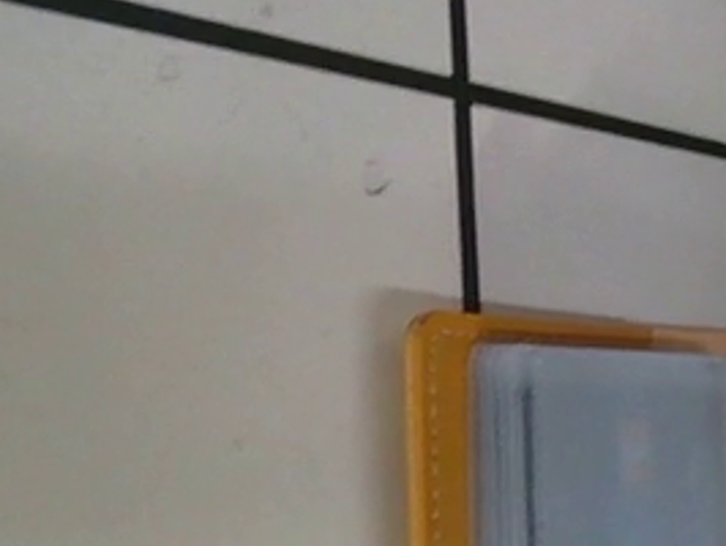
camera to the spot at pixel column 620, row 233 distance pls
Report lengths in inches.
7.8 in
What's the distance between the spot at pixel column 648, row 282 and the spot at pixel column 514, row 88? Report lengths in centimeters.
4.5 cm
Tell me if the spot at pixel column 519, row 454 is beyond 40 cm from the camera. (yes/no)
no
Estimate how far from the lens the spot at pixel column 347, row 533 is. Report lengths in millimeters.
154 mm
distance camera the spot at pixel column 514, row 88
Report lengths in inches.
7.4 in
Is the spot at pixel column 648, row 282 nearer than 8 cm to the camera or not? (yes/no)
no
